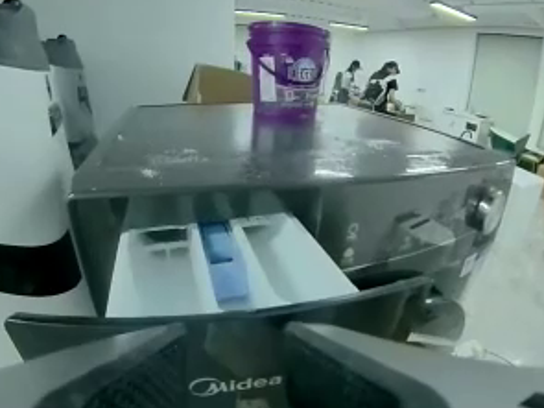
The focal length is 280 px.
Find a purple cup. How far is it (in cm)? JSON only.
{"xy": [286, 67], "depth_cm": 50.2}
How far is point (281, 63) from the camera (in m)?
0.502
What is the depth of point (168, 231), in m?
0.223
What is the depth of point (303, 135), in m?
0.394
